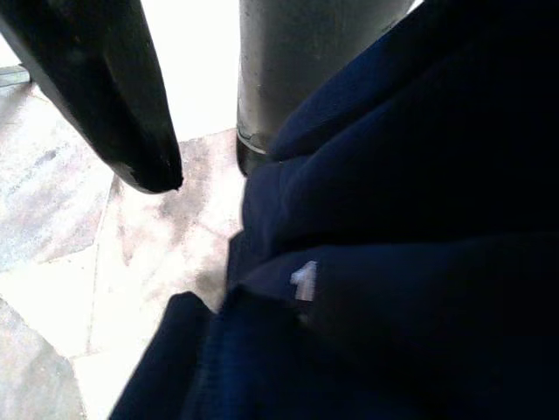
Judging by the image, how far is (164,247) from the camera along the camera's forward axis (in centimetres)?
58.6

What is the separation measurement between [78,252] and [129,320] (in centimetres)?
14.3

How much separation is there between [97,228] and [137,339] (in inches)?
7.72

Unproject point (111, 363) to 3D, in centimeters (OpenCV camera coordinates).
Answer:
(-27.3, 23.8, 55.9)

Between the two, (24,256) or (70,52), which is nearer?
(70,52)

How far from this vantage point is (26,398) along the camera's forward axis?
546mm

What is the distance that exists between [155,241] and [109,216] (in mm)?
88

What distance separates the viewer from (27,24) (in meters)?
0.078

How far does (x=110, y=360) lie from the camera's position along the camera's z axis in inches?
22.03

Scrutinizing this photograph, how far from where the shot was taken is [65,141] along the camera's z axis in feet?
1.951

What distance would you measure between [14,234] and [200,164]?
1.080 feet

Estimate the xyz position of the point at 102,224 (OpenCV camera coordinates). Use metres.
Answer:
(-0.299, 0.013, 0.584)

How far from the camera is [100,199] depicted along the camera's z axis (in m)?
0.588

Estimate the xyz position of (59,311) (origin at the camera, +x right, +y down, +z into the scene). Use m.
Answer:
(-0.360, 0.154, 0.565)

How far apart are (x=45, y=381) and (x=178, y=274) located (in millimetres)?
265

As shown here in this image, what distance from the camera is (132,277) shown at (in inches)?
22.75

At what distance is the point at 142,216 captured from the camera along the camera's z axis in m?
0.589

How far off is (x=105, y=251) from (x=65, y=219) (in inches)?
3.46

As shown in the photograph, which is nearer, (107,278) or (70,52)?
(70,52)

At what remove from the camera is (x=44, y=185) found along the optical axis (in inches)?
23.06

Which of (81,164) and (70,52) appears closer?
(70,52)
